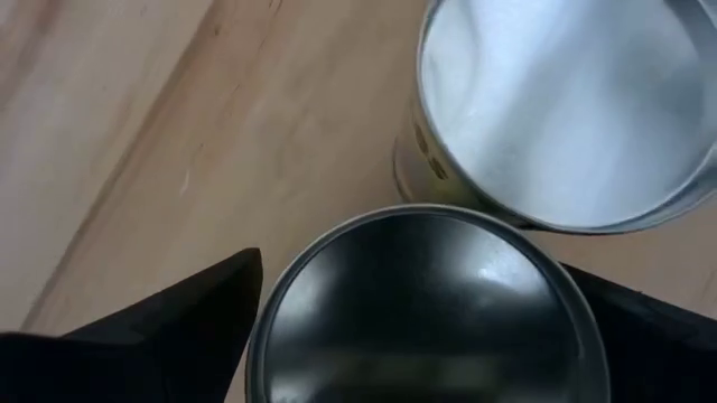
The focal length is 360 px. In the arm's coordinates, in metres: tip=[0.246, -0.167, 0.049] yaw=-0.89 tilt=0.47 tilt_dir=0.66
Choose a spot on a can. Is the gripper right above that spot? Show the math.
Can: pixel (576, 152)
Where the gripper would land: (394, 268)
Gap right in the picture ≈ 0.038 m
Gap up in the picture ≈ 0.027 m
Picture right, in the arm's axes = (cos(yaw), sin(yaw)) = (cos(-0.89), sin(-0.89)) = (0.629, -0.777)
Picture up, in the arm's axes = (-sin(yaw), cos(yaw)) = (0.777, 0.629)
Move = gap right × picture right + gap up × picture up = 0.038 × (0.629, -0.777) + 0.027 × (0.777, 0.629) = (0.045, -0.013) m
Target = tip + move = (0.246, -0.167) + (0.045, -0.013) = (0.291, -0.180) m
Length of the move = √(0.045² + (-0.013)²) = 0.047 m
Lined up (within 0.02 m)? 0.047 ≥ 0.02, so no
